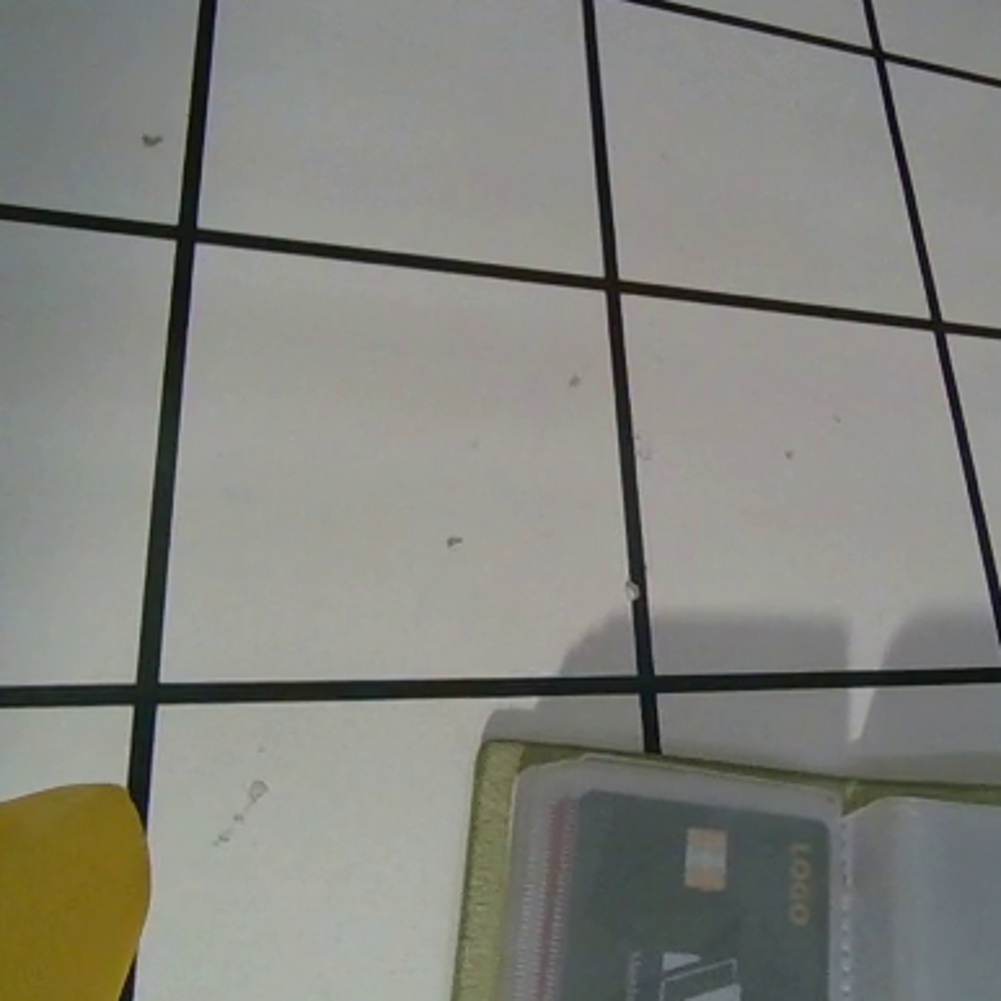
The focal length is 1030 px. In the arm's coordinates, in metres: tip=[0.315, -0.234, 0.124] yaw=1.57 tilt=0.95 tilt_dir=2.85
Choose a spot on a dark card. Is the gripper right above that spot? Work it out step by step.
Dark card: pixel (678, 940)
Going straight down, the gripper lands at: (407, 885)
Gap right in the image ≈ 0.050 m
Gap up in the image ≈ -0.009 m
Image right, in the arm's axes = (cos(yaw), sin(yaw)) = (cos(1.57), sin(1.57)) = (0.001, 1.000)
Image up, in the arm's axes = (-sin(yaw), cos(yaw)) = (-1.000, 0.001)
Move = gap right × image right + gap up × image up = 0.050 × (0.001, 1.000) + (-0.009) × (-1.000, 0.001) = (0.009, 0.050) m
Goal = tip + move = (0.315, -0.234) + (0.009, 0.050) = (0.324, -0.184) m
Length of the move = √(0.009² + 0.050²) = 0.051 m
Lined up (within 0.02 m)? 0.051 ≥ 0.02, so no
